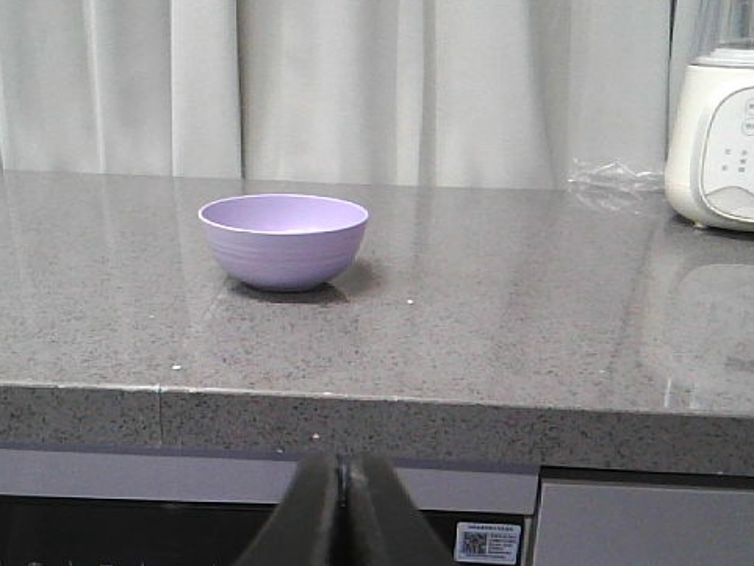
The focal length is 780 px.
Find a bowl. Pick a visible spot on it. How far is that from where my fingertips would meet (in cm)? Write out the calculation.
Where the fingertips would meet: pixel (346, 516), depth ≈ 12.0 cm
Bowl: pixel (279, 241), depth ≈ 55.1 cm
Ahead = object depth − fingertip depth = 55.1 − 12.0 = 43.1 cm
Right of the fingertips ≈ -4.8 cm
Down from the fingertips ≈ -8.7 cm
Distance = √(ahead² + right² + down²) = √(43.1² + (-4.8)² + (-8.7)²) = 44.2 cm
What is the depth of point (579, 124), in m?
1.028
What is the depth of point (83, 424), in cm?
45.5
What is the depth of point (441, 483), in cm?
47.9
